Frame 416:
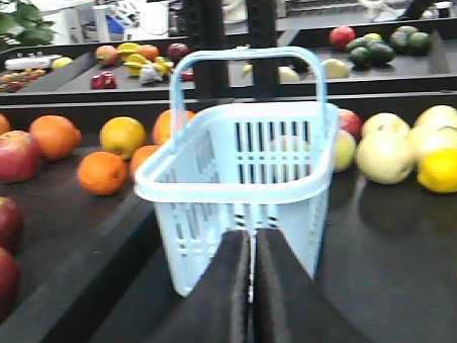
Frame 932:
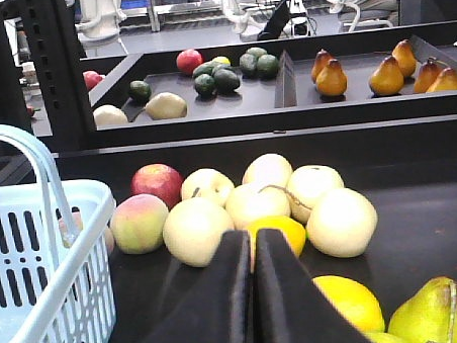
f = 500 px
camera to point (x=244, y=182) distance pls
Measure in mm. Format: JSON {"result_mm": 718}
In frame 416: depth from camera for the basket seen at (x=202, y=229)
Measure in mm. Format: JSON {"result_mm": 511}
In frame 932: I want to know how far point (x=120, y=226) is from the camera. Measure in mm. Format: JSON {"result_mm": 646}
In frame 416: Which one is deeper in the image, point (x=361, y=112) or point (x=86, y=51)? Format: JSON {"result": "point (x=86, y=51)"}
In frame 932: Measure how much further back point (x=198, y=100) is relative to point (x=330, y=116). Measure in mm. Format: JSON {"result_mm": 384}
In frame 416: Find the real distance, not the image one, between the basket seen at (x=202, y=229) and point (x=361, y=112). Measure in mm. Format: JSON {"result_mm": 580}
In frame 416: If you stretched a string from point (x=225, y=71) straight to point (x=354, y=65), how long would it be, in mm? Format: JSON {"result_mm": 499}
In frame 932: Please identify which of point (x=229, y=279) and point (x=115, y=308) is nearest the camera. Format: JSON {"result": "point (x=229, y=279)"}
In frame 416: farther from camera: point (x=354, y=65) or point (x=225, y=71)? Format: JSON {"result": "point (x=354, y=65)"}
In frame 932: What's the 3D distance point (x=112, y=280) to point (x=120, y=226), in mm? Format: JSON {"result_mm": 66}
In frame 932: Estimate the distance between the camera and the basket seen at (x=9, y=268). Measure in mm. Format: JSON {"result_mm": 564}
